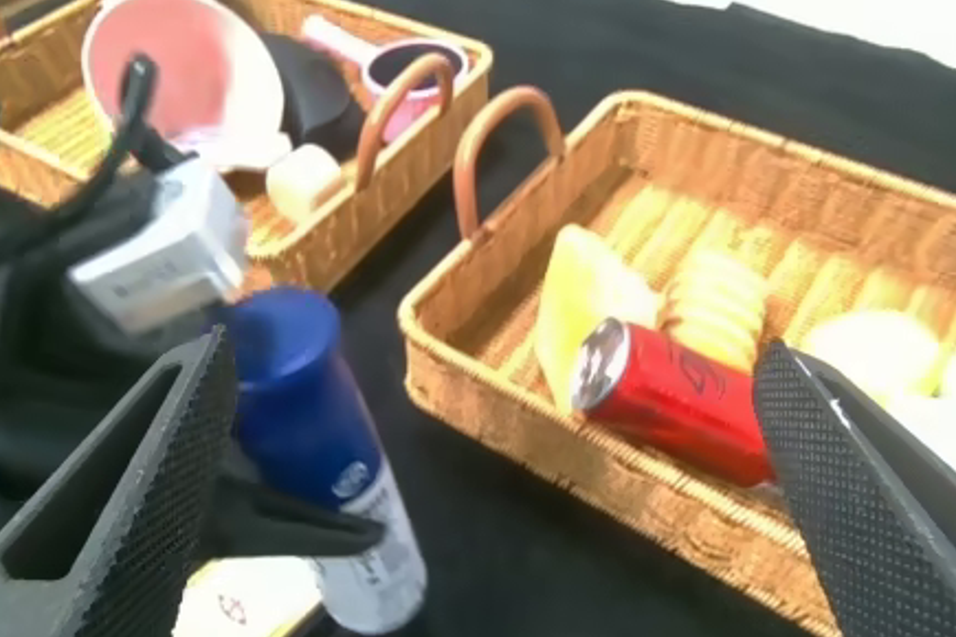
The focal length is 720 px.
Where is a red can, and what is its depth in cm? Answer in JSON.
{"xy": [653, 389], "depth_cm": 34.4}
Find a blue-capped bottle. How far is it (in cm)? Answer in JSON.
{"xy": [306, 433], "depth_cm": 24.2}
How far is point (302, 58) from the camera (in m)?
0.617
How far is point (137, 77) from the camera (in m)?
0.197
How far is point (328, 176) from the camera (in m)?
0.522
